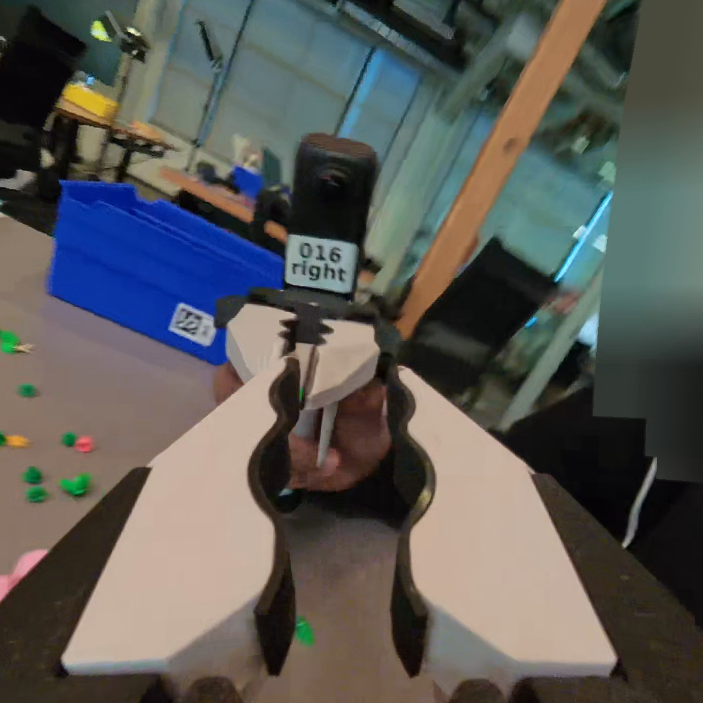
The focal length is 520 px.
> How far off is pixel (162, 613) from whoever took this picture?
0.065 metres
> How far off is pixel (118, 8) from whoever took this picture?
5.384 metres
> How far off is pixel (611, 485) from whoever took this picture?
0.350 metres
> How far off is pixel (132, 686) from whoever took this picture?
0.056 metres
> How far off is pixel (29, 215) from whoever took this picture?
3.093 metres
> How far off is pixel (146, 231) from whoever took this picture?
0.475 metres
